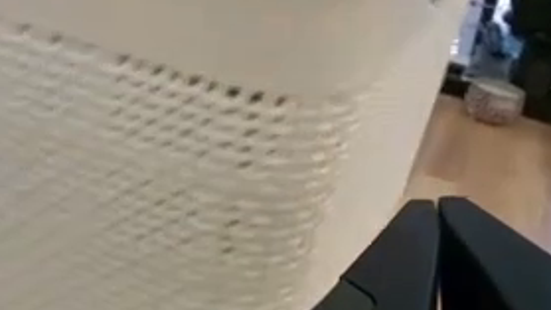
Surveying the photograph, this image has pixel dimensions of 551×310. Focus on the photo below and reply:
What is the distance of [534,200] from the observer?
544mm

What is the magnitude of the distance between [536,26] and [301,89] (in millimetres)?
622

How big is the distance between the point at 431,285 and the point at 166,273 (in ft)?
0.33

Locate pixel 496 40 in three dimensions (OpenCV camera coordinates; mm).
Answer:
(266, -138, 736)

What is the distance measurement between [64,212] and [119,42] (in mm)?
51

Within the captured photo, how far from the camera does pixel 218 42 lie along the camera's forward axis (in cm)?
12.7

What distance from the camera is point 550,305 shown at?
0.06m

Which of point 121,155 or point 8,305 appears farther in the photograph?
point 8,305

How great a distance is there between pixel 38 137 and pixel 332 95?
0.07 meters

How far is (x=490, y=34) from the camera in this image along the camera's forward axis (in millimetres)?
737

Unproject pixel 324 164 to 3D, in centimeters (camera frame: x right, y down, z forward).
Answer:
(1.2, 0.2, 14.4)

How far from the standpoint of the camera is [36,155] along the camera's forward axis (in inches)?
6.30

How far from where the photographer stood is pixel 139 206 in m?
0.16

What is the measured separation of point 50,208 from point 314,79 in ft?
0.26

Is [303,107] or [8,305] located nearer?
[303,107]

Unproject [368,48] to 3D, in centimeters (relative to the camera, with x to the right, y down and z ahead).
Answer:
(1.9, -2.2, 13.1)

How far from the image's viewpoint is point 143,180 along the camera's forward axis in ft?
0.50

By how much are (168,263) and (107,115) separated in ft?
0.13

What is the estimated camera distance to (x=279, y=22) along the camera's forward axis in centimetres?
12.2

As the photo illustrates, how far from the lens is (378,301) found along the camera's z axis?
0.225 ft
